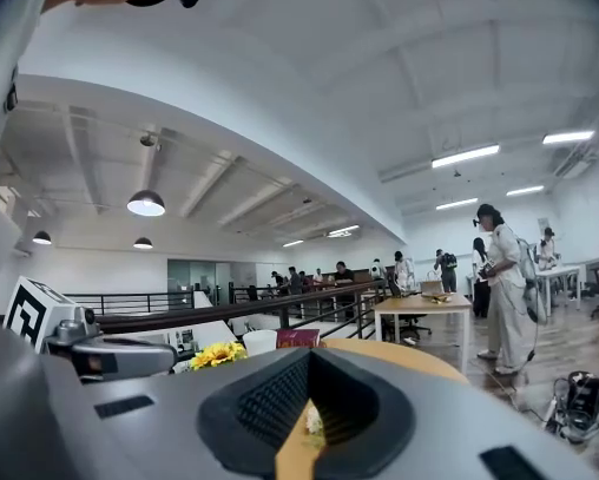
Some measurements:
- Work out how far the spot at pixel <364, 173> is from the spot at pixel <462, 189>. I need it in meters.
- About 3.368 meters apart.
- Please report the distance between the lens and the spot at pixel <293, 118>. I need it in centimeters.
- Roughly 175.4 centimeters.
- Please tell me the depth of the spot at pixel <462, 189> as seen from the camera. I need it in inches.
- That's 150.6 inches.
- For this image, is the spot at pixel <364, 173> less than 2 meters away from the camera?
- No.
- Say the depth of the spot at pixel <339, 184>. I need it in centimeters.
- Estimated at 214.1 centimeters.
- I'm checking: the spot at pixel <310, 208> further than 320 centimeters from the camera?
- Yes.
